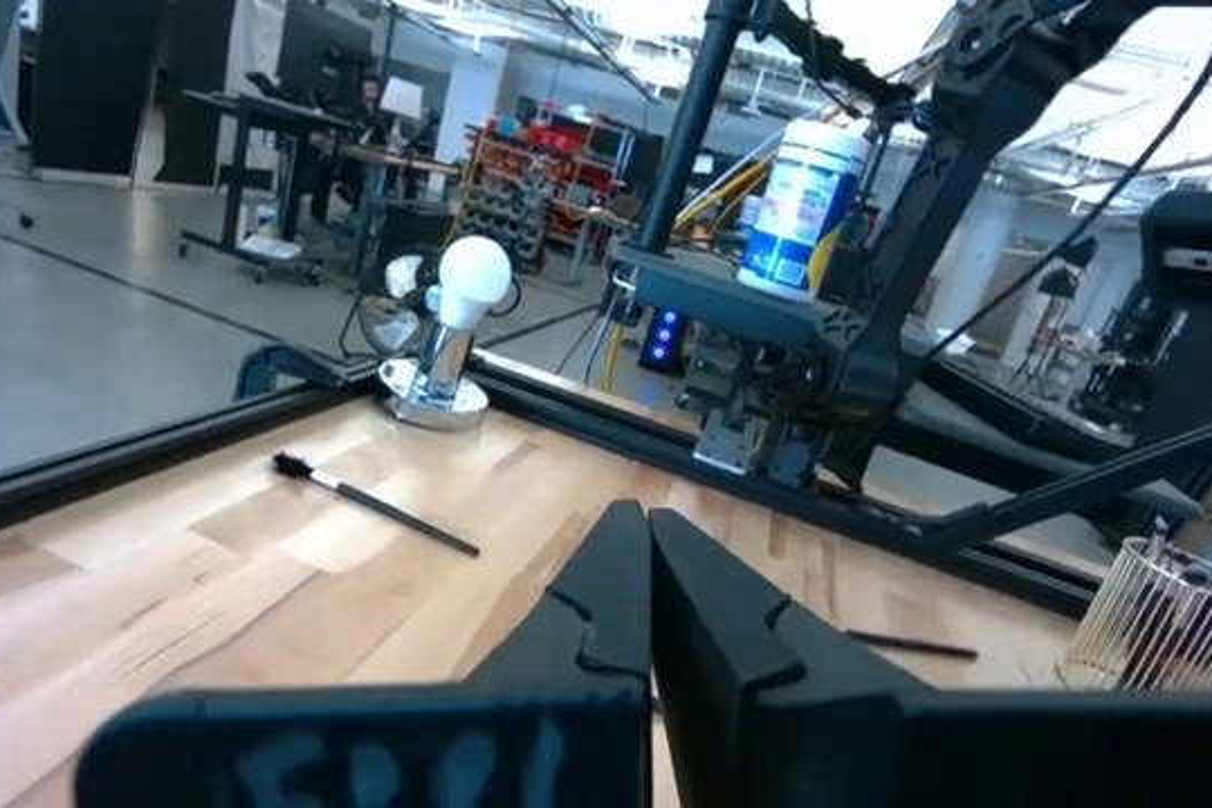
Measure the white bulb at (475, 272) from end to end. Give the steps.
Real size ≈ 7.5 cm
Edges: (473, 329), (477, 237)
Apparent size = √((477 - 473)² + (329 - 237)²) = 92 px
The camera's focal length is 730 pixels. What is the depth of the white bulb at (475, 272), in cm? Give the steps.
Depth = focal length × real size / apparent size = 730 × 7.5 / 92 = 59.5 cm
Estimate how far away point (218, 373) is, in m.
2.686
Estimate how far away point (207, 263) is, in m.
4.009
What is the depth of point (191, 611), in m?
0.325
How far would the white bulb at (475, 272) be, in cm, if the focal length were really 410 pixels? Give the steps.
Depth = focal length × real size / apparent size = 410 × 7.5 / 92 = 33.4 cm
